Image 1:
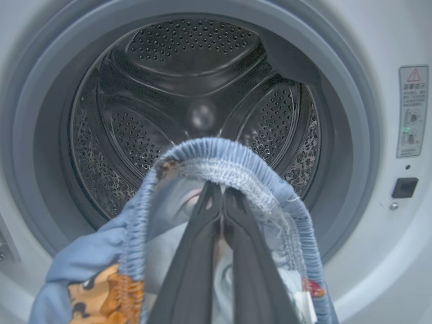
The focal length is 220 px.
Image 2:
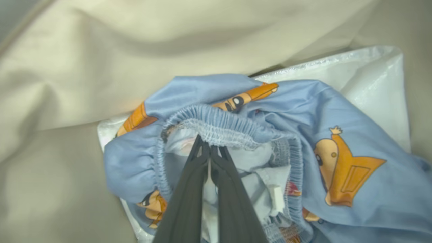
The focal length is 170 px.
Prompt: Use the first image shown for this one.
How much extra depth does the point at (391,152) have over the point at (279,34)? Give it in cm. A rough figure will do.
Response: 4 cm

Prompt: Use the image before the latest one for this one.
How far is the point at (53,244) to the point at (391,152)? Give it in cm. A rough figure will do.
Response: 33 cm

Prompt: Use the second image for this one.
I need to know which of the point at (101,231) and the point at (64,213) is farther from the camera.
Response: the point at (101,231)

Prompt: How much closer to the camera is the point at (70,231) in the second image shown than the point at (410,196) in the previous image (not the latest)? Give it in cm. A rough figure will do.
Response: 8 cm

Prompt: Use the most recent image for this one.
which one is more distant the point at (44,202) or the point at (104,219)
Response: the point at (104,219)

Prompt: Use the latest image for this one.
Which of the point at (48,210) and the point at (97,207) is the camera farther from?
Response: the point at (97,207)

